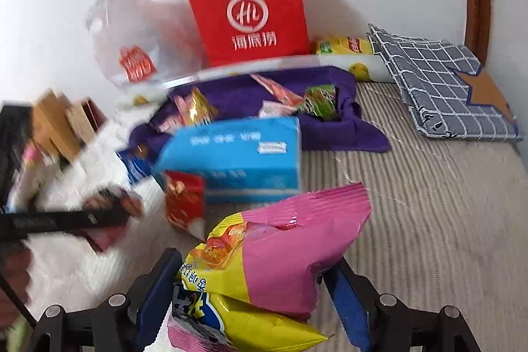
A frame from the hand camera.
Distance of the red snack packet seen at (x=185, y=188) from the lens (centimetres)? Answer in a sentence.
The range from the camera to the red snack packet seen at (x=185, y=188) is 22.3 centimetres.
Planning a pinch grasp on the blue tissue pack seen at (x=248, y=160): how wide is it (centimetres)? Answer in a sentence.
The blue tissue pack seen at (x=248, y=160) is approximately 9.5 centimetres in width.
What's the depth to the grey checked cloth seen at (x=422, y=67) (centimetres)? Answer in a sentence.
The grey checked cloth seen at (x=422, y=67) has a depth from the camera of 33.1 centimetres.
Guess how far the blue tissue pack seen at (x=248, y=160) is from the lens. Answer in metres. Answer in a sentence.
Along the camera's viewing axis, the blue tissue pack seen at (x=248, y=160) is 0.224 metres out.
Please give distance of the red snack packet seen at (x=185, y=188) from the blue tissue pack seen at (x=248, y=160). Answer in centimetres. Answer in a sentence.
A straight line from the red snack packet seen at (x=185, y=188) to the blue tissue pack seen at (x=248, y=160) would be 6.5 centimetres long.
